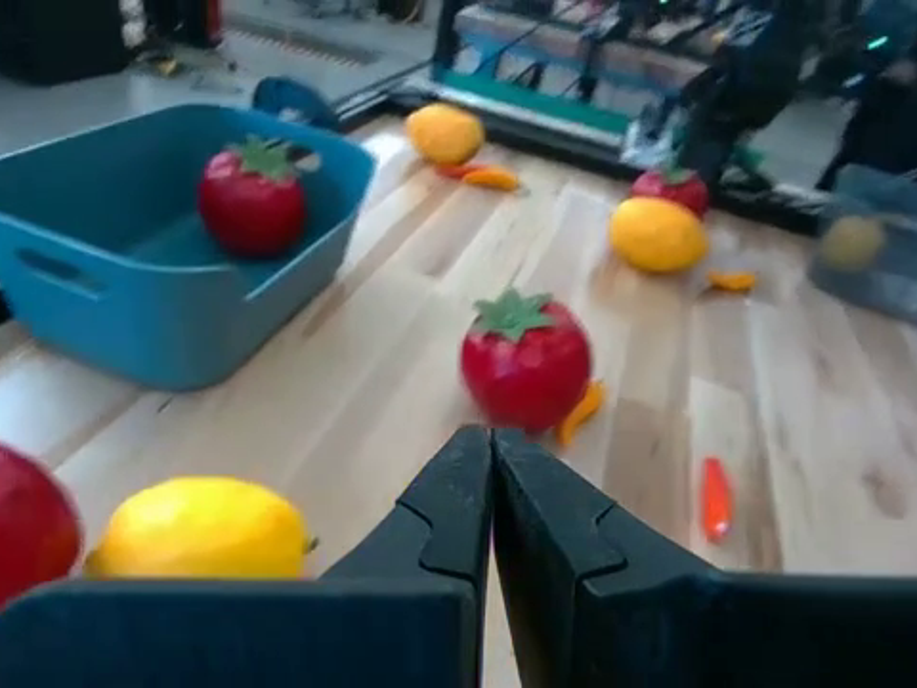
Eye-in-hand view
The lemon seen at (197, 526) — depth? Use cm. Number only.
19.7
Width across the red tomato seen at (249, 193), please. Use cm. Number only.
6.4
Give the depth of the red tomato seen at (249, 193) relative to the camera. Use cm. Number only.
37.9
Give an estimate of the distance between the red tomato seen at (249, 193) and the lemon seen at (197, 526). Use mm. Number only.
240
